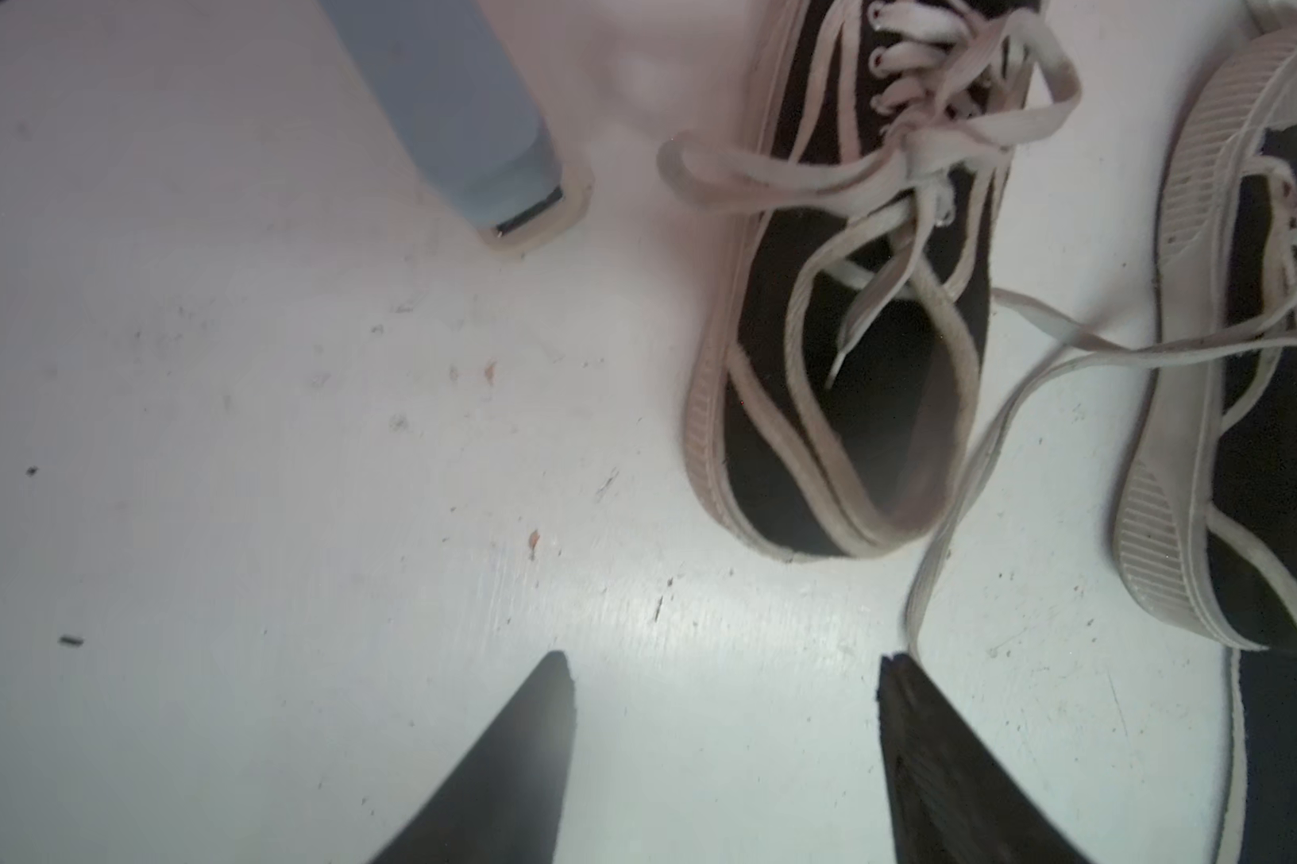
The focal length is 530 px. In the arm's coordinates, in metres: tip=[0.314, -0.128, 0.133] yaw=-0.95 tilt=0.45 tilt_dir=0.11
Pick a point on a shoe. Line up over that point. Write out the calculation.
Shoe: at (921, 29)
Where the gripper would land: (649, 493)
Offset right in the picture ≈ 0.082 m
Offset up in the picture ≈ 0.148 m
Picture right, in the arm's axes = (cos(yaw), sin(yaw)) = (cos(-0.95), sin(-0.95)) = (0.582, -0.813)
Picture up, in the arm's axes = (-sin(yaw), cos(yaw)) = (0.813, 0.582)
Move = offset right × picture right + offset up × picture up = 0.082 × (0.582, -0.813) + 0.148 × (0.813, 0.582) = (0.168, 0.019) m
New position = tip + move = (0.314, -0.128) + (0.168, 0.019) = (0.482, -0.109) m
Length of the move = √(0.168² + 0.019²) = 0.169 m
Lined up already (within 0.02 m)? 0.169 ≥ 0.02, so no
